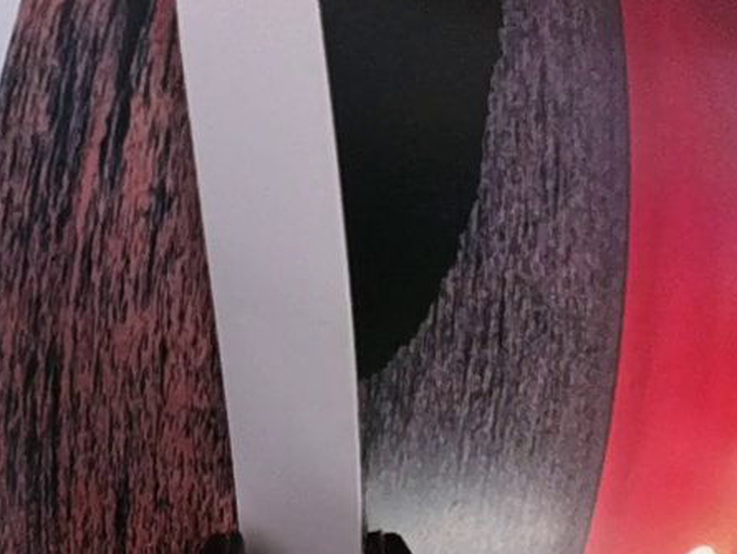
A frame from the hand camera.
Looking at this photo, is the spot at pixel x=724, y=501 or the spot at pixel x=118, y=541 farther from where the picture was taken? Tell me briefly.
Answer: The spot at pixel x=724, y=501.
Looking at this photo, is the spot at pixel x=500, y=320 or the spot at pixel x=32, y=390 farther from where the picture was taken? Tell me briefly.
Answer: The spot at pixel x=500, y=320.
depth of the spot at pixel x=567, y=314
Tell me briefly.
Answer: About 4.6 inches.
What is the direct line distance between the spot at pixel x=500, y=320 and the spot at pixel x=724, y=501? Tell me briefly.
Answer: The distance is about 4.0 inches.
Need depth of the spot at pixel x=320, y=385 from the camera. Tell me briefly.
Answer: About 3.9 inches from the camera.
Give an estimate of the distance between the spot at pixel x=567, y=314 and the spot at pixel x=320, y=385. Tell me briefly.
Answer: I'd say 2.2 inches.
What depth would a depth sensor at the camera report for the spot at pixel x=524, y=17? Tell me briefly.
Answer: Approximately 4.6 inches.
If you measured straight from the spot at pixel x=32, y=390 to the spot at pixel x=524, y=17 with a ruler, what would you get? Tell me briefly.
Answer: About 5.0 inches.
